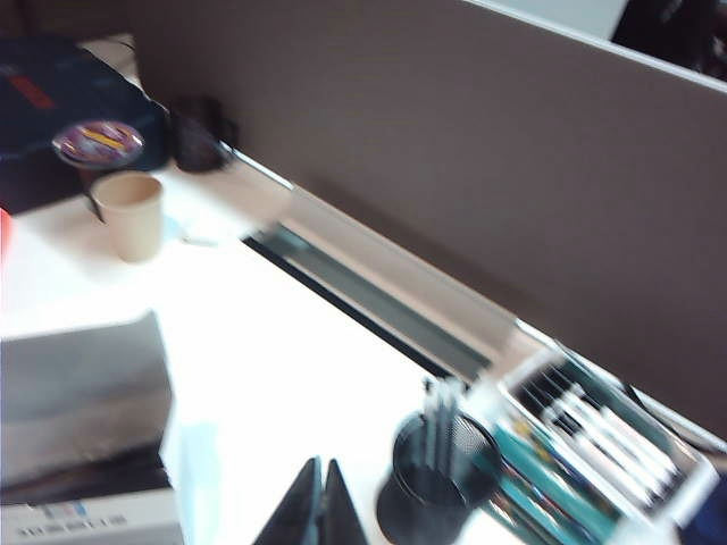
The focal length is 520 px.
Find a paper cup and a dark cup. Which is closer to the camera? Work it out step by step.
Paper cup: at (127, 198), depth ~ 64.0 cm
Dark cup: at (425, 505), depth ~ 40.2 cm
Depths: 40.2 < 64.0
Closer: dark cup
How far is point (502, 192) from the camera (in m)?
0.562
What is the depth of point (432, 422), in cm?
42.6
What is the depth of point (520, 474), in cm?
47.4
